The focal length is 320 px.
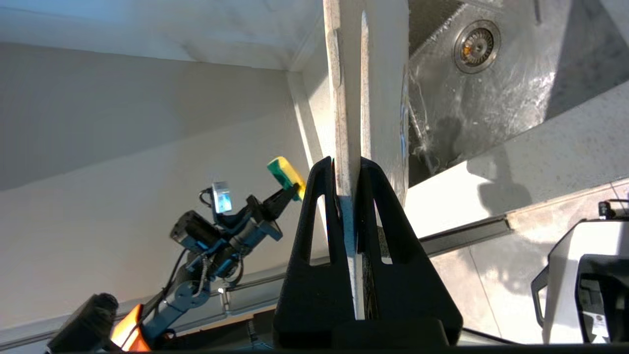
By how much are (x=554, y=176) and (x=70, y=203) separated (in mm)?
847

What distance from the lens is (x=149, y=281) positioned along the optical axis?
2.167ft

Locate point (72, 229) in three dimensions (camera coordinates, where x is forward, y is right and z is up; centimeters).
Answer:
(62.9, -48.8, -10.3)

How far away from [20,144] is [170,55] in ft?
1.266

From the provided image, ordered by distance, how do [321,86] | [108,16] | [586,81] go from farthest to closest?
1. [321,86]
2. [108,16]
3. [586,81]

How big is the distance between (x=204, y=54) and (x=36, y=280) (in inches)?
24.48

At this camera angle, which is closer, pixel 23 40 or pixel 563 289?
pixel 23 40

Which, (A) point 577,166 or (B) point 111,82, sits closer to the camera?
(A) point 577,166

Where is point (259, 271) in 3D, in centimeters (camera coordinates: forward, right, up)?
(77.3, -13.9, -22.7)

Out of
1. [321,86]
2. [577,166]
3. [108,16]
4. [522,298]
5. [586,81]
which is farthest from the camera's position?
[522,298]

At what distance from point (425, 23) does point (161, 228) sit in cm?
77.7

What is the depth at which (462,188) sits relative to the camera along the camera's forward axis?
527mm

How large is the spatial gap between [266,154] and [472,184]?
541 mm

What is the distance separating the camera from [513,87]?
647 millimetres

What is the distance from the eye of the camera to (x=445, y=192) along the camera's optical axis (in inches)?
21.86

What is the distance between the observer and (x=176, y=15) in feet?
2.346

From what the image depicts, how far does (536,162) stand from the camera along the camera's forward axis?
42.7cm

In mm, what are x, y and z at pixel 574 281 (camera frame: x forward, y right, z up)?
(939, 773, -308)

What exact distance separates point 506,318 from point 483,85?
1.074 m

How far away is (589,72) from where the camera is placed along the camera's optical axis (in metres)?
0.530

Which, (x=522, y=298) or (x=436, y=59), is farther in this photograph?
(x=522, y=298)

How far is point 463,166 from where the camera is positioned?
1.712 ft

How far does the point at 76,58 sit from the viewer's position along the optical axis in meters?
0.747
